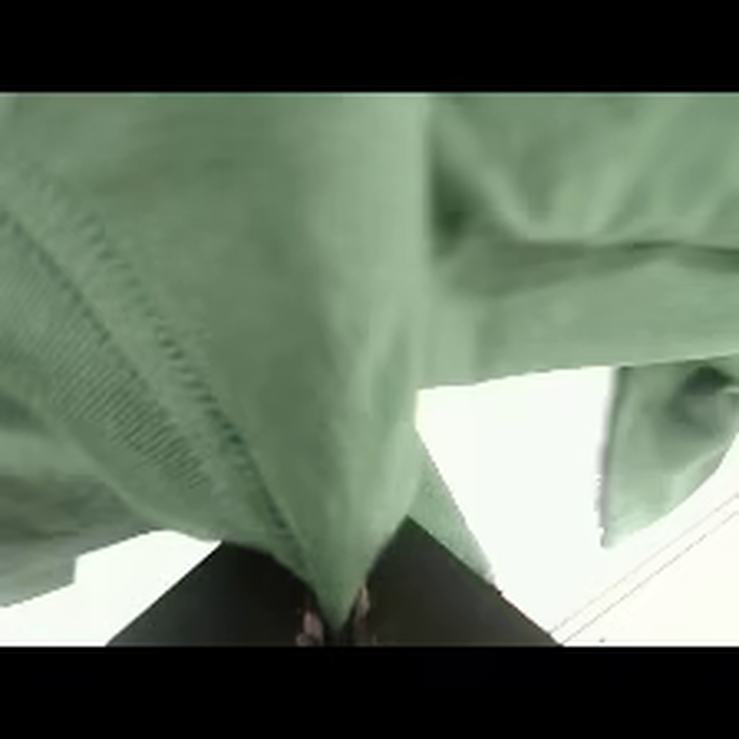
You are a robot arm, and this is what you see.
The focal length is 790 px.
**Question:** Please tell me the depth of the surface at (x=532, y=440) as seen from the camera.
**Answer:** 12 inches

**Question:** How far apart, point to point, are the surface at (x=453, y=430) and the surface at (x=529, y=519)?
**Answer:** 3 inches

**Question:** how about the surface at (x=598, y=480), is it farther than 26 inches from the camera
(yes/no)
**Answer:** no

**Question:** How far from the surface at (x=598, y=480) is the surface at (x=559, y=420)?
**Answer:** 2 inches

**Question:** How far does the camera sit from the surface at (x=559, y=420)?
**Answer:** 12 inches

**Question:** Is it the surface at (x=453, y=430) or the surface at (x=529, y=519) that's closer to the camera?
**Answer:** the surface at (x=453, y=430)

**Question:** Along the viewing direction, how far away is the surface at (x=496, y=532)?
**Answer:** 12 inches

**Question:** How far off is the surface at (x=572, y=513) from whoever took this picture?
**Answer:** 14 inches

